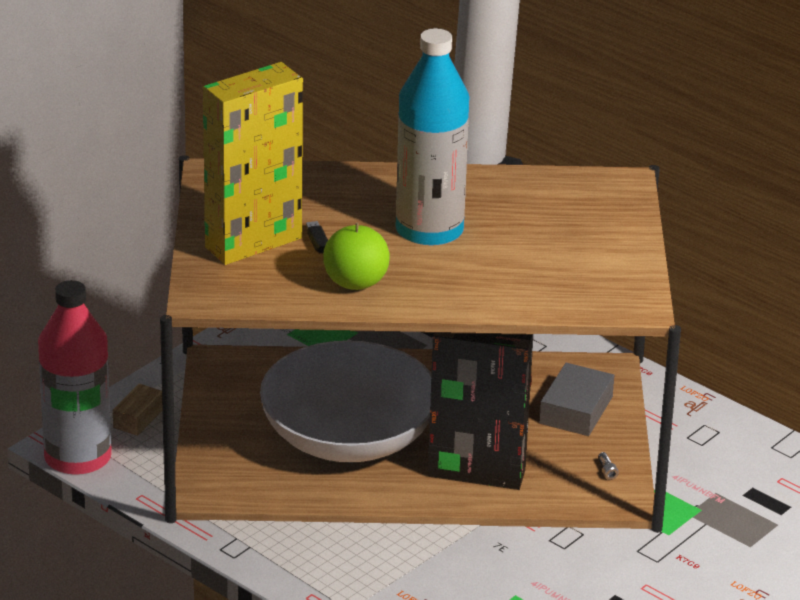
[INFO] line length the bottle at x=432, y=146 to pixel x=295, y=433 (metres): 0.33
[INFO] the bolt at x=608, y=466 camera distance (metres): 3.09
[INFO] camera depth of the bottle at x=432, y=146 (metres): 2.95
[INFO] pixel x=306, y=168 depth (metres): 3.13
